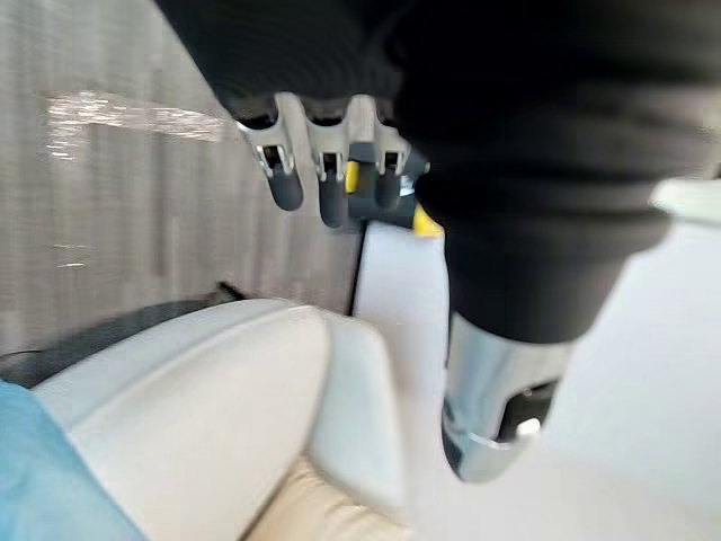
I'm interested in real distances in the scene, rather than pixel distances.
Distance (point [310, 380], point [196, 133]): 25.1 inches
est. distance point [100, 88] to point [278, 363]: 23.5 inches
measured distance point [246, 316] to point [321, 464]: 18.3 inches
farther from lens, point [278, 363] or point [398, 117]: Point [278, 363]
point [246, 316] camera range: 27.1 inches
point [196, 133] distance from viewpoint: 31.5 inches
